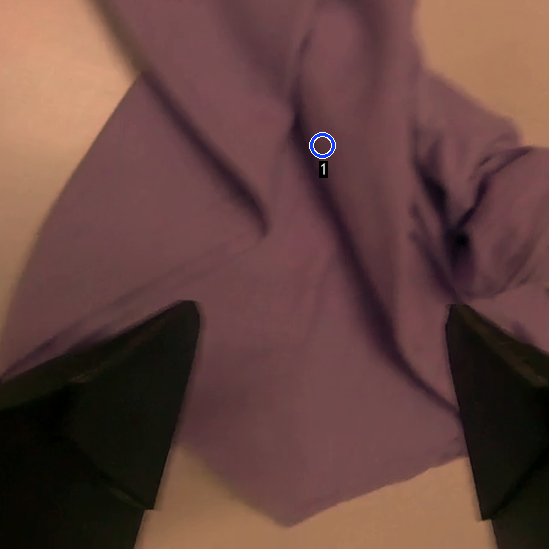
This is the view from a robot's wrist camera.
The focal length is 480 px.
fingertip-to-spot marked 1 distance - 12.6cm
